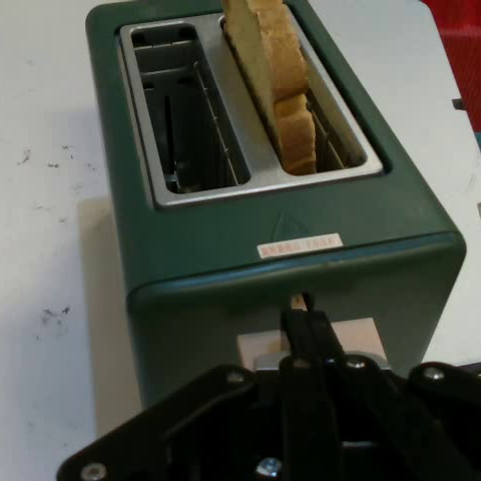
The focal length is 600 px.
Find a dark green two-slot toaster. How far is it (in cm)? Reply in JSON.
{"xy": [277, 251], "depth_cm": 21.8}
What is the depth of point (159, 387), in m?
0.250
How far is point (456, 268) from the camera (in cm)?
22.8
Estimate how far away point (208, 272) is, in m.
0.215
